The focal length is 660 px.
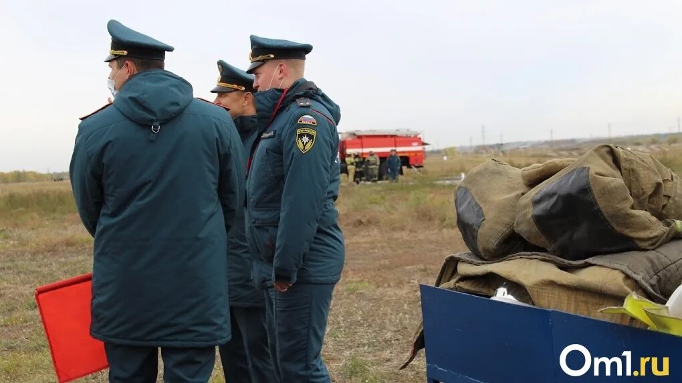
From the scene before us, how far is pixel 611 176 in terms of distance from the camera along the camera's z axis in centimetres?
217

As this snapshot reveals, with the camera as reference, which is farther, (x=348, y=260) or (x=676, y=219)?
(x=348, y=260)

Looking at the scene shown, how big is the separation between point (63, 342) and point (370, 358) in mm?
2621

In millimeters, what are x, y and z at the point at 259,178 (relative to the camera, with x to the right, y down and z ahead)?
(-377, -60, 3016)

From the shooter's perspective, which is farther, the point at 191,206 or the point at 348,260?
the point at 348,260

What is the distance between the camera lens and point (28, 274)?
859 cm

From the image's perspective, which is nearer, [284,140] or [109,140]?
[109,140]

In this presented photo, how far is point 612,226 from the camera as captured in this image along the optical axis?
210cm

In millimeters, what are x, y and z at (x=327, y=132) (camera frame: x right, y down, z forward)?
(-61, -263, 2916)

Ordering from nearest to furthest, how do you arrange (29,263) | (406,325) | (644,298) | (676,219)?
1. (644,298)
2. (676,219)
3. (406,325)
4. (29,263)

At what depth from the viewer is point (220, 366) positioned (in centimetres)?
473

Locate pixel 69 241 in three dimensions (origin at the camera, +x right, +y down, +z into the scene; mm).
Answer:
(-4776, 875, 11523)

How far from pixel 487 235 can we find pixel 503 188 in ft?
0.75

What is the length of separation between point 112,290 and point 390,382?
2.31 m

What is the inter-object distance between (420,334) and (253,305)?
1024 millimetres

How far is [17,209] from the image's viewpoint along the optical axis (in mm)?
17438

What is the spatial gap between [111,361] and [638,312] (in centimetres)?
184

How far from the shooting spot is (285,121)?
116 inches

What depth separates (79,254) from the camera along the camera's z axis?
10469 millimetres

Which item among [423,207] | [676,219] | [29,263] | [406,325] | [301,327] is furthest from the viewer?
[423,207]

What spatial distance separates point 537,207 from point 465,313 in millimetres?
439

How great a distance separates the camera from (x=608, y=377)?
183cm

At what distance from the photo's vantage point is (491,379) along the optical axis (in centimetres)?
216
